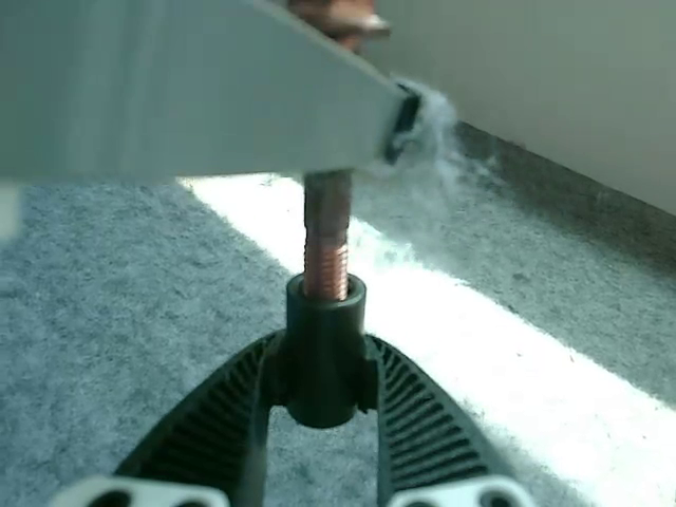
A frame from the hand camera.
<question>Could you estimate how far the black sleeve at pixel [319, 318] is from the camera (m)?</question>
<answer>0.102 m</answer>
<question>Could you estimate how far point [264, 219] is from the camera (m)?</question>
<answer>0.316 m</answer>
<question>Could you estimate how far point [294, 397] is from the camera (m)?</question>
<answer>0.113 m</answer>
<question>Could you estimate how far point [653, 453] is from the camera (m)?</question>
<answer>0.225 m</answer>
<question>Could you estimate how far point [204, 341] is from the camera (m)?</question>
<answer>0.238 m</answer>
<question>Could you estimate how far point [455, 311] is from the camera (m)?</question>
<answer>0.277 m</answer>
